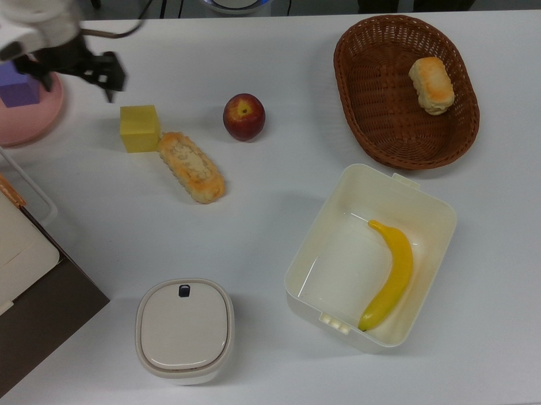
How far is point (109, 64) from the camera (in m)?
0.68
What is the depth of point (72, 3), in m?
0.57
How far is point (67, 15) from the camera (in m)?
0.58
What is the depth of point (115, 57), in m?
0.69
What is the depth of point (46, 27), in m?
0.57
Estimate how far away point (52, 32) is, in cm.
58.2
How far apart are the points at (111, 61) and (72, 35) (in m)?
0.08
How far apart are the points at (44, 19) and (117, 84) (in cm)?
16.6
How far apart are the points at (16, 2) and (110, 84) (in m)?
0.20
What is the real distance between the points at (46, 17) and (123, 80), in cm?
17.7
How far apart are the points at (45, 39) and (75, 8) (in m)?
0.05
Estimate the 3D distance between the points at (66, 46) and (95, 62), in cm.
6.8
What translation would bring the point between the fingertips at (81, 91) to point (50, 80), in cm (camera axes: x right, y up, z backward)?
-4.1, 1.4, 1.2
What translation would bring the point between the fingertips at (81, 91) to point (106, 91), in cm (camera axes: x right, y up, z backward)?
4.9, -0.7, 3.4
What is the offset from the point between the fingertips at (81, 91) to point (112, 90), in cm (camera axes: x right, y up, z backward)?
5.6, -0.5, 2.8
